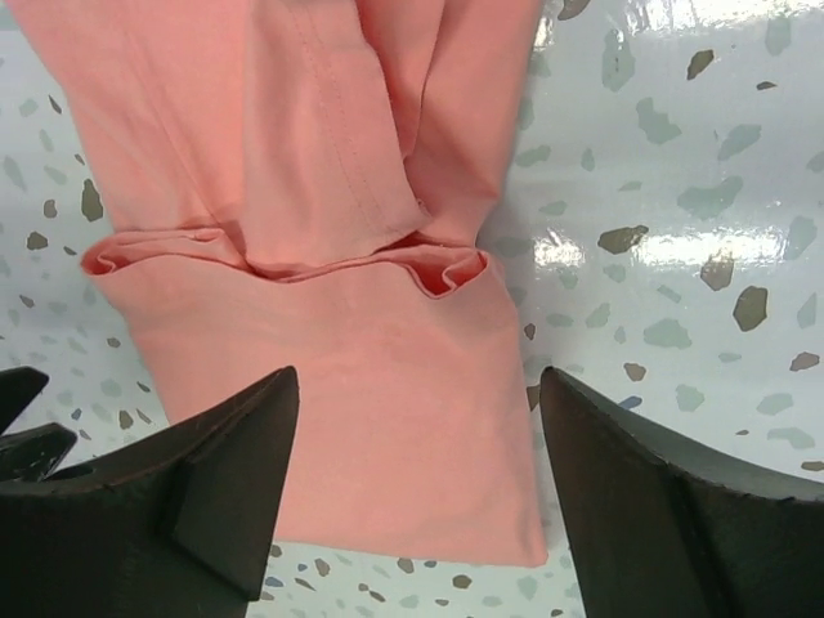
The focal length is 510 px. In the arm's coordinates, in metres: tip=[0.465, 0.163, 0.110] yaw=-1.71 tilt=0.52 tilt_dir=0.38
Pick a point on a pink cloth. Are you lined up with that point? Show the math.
Pink cloth: pixel (299, 157)
Going straight down, the gripper lands at: (456, 307)
Error right in the picture ≈ -0.066 m
Error up in the picture ≈ 0.052 m
Picture right, in the arm's axes = (cos(yaw), sin(yaw)) = (cos(-1.71), sin(-1.71)) = (-0.139, -0.990)
Picture up, in the arm's axes = (-sin(yaw), cos(yaw)) = (0.990, -0.139)
Move = error right · picture right + error up · picture up = -0.066 · (-0.139, -0.990) + 0.052 · (0.990, -0.139) = (0.061, 0.058) m
Target = tip + move = (0.465, 0.163) + (0.061, 0.058) = (0.526, 0.221) m
Distance to move = √(0.061² + 0.058²) = 0.084 m
Lined up (within 0.02 m)? 0.084 ≥ 0.02, so no
